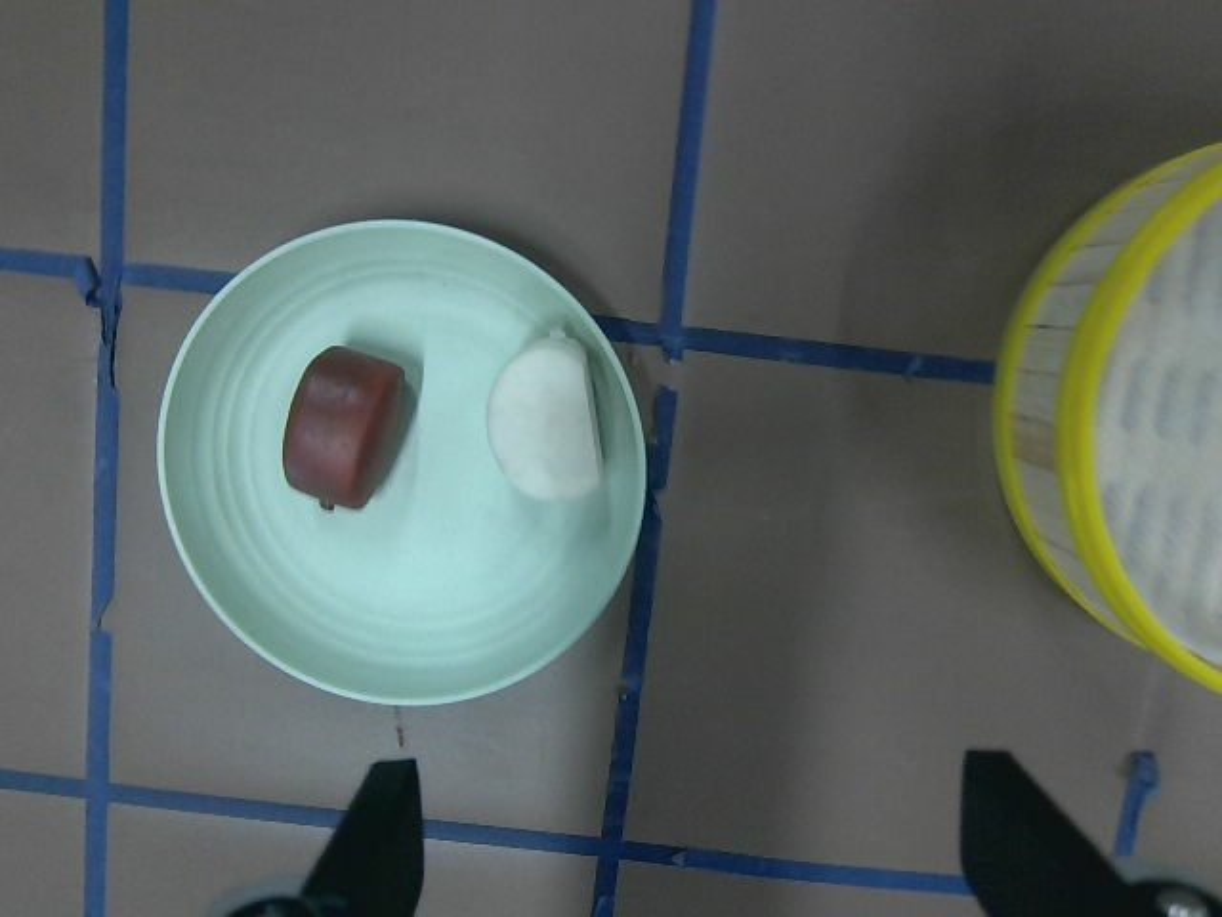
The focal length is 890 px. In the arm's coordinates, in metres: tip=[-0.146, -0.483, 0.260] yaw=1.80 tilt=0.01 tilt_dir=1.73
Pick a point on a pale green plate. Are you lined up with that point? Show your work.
Pale green plate: pixel (434, 593)
Where the gripper would land: (641, 530)
Error right in the picture ≈ -0.093 m
Error up in the picture ≈ -0.025 m
Picture right, in the arm's axes = (cos(yaw), sin(yaw)) = (cos(1.80), sin(1.80)) = (-0.227, 0.974)
Picture up, in the arm's axes = (-sin(yaw), cos(yaw)) = (-0.974, -0.227)
Move = error right × picture right + error up × picture up = -0.093 × (-0.227, 0.974) + (-0.025) × (-0.974, -0.227) = (0.045, -0.085) m
Goal = tip + move = (-0.146, -0.483) + (0.045, -0.085) = (-0.101, -0.568) m
Length of the move = √(0.045² + (-0.085)²) = 0.096 m
Lined up (within 0.02 m)? 0.096 ≥ 0.02, so no
